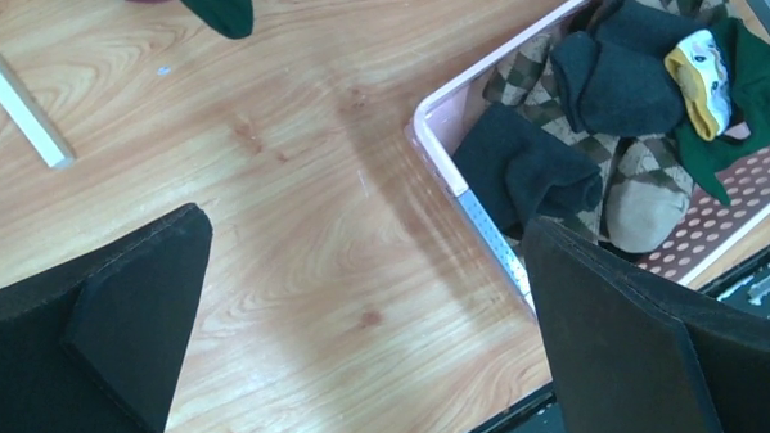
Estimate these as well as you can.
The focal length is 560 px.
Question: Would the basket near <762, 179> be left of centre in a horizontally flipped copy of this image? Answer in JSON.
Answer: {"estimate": "yes"}

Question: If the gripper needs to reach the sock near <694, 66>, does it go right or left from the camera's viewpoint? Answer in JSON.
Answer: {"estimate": "right"}

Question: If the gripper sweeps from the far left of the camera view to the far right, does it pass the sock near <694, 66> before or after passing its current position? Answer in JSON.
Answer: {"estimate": "after"}

